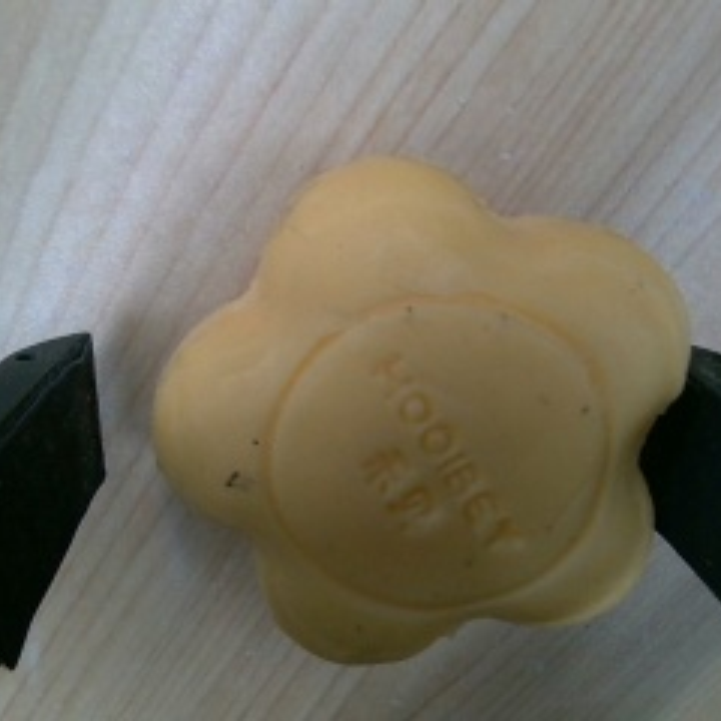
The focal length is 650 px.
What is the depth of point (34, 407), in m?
0.07
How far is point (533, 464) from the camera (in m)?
0.07
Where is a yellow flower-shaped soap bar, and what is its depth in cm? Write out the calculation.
Position in the image: (410, 404)
Edges: (184, 343), (651, 509)
Apparent size = √((651 − 184)² + (509 − 343)²) = 496 px
Actual size ≈ 5.6 cm
Distance = focal length × actual size ÷ apparent size = 650 × 5.6 ÷ 496 = 7.3 cm
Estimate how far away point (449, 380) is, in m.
0.07
